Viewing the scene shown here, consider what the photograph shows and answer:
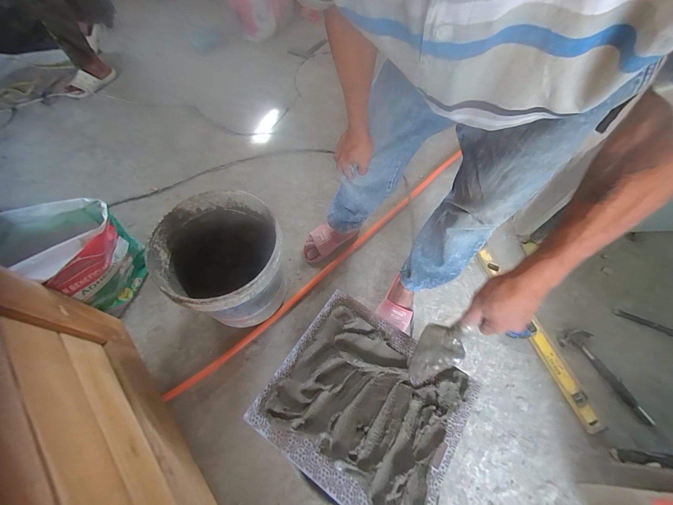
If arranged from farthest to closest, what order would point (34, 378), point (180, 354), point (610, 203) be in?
point (180, 354), point (34, 378), point (610, 203)

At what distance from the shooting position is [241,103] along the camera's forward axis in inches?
63.02

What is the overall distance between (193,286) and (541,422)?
1.04 m

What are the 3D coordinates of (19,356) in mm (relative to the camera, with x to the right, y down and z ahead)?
(-502, 164, 459)

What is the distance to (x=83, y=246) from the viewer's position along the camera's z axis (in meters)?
0.66

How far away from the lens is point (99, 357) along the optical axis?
642 mm

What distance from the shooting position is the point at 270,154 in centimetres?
129.8

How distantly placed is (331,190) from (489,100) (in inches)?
36.93

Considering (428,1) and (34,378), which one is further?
(34,378)

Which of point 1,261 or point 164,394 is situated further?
point 164,394

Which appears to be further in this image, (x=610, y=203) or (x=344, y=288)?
(x=344, y=288)

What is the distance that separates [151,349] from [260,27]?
6.077ft

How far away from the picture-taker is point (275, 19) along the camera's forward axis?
5.684ft

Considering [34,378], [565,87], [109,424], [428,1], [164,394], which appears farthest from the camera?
[164,394]

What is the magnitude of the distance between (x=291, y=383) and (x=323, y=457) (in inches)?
5.03

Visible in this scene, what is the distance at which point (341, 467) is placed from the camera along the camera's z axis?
1.563 ft

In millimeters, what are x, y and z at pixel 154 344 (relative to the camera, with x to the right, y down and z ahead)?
(-544, 275, 866)

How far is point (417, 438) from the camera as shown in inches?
19.88

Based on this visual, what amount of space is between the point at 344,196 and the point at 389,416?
0.56 metres

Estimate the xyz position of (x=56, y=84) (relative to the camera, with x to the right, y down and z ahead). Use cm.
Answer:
(-133.9, -80.3, 138.6)

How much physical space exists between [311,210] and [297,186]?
0.16 metres

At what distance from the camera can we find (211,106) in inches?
60.89

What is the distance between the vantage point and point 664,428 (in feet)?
2.58
